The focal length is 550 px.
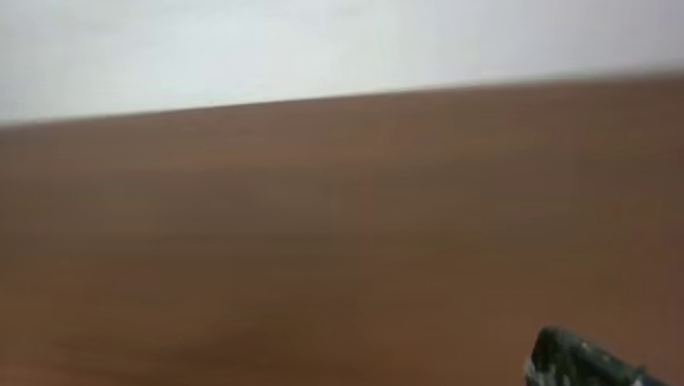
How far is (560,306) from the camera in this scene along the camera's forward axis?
326mm

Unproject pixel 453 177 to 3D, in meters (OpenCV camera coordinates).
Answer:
(0.087, -0.013, 0.450)

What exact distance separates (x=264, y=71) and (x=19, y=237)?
321mm

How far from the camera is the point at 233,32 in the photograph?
60.8 centimetres

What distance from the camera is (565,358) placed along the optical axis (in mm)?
92

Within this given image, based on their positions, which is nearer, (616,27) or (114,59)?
(616,27)

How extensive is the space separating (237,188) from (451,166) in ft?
0.615

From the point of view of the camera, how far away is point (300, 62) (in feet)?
2.035

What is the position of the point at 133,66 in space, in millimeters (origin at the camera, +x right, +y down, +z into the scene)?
(-261, -159, 647)

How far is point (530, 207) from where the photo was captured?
0.402 m

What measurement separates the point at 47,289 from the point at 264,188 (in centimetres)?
19.8

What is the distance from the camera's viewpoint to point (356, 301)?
1.155 feet

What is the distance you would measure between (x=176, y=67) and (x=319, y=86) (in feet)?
0.582

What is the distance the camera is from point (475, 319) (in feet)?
1.071

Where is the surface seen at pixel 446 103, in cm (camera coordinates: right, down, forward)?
(10.3, -9.1, 56.2)

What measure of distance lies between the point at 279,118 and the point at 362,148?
0.135 metres

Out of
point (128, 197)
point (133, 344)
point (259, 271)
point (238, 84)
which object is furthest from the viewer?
point (238, 84)

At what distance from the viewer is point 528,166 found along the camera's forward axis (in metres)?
0.444

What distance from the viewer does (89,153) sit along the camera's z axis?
0.618 m

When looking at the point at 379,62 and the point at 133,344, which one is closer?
the point at 133,344

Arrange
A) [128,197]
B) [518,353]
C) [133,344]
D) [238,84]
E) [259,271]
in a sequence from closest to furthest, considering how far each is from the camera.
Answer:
1. [518,353]
2. [133,344]
3. [259,271]
4. [128,197]
5. [238,84]

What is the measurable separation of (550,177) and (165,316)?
11.72 inches

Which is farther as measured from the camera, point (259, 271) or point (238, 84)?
point (238, 84)
